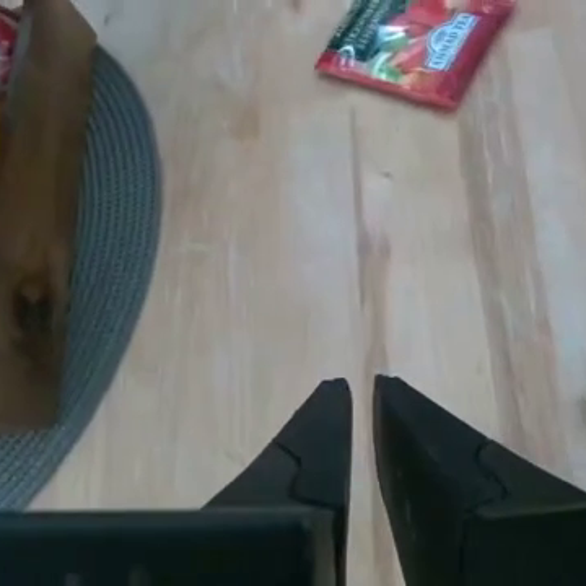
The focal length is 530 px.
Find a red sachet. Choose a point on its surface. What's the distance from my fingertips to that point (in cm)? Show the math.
Where the fingertips would meet: pixel (355, 390), depth ≈ 11.0 cm
Red sachet: pixel (407, 48), depth ≈ 25.1 cm
Forward = object depth − fingertip depth = 25.1 − 11.0 = 14.1 cm
Right of the fingertips ≈ 3.8 cm
Down from the fingertips ≈ -13.9 cm
Straight-line distance = √(forward² + right² + down²) = √(14.1² + 3.8² + (-13.9)²) = 20.2 cm
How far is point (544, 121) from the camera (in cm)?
21.9
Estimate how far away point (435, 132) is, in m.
0.233
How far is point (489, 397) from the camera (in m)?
0.189
